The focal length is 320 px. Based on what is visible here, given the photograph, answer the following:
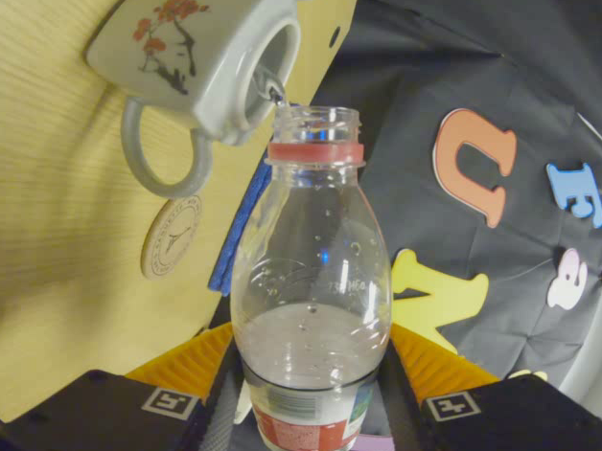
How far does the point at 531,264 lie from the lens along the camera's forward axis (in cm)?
78.1

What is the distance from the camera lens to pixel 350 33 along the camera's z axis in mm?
743

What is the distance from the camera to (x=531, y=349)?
736mm

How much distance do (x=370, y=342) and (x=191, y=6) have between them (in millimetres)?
143

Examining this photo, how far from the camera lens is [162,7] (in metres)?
0.069

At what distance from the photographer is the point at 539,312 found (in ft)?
2.488

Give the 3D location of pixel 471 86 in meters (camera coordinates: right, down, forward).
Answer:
(0.536, -0.480, 0.767)

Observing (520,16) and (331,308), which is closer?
(331,308)

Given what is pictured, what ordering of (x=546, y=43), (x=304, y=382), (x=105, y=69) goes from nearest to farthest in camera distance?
(x=105, y=69)
(x=304, y=382)
(x=546, y=43)

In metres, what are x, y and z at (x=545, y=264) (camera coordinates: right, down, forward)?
(0.811, 0.183, 0.789)

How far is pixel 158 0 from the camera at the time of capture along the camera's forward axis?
69mm

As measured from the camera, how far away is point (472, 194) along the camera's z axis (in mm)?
763

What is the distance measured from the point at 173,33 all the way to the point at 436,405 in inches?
5.75

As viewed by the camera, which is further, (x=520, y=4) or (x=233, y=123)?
(x=520, y=4)

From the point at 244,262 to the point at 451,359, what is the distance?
3.47 inches

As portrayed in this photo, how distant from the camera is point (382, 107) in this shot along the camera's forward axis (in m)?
0.735

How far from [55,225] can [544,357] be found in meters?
1.275
